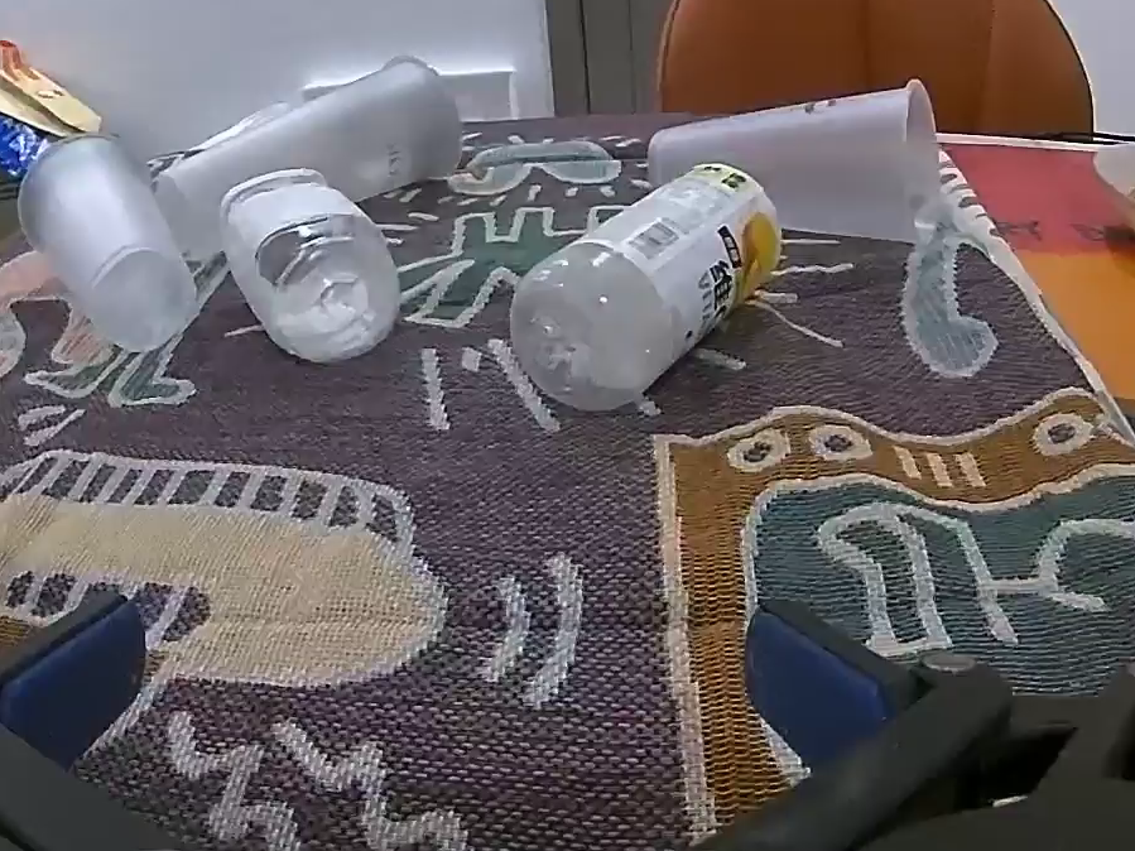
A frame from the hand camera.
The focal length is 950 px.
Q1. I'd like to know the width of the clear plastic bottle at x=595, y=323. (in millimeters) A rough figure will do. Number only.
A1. 56

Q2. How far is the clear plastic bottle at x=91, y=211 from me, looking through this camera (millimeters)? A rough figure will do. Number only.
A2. 458

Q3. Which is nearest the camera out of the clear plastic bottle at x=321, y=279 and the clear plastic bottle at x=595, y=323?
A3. clear plastic bottle at x=595, y=323

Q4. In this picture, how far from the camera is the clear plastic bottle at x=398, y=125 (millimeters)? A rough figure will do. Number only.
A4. 563

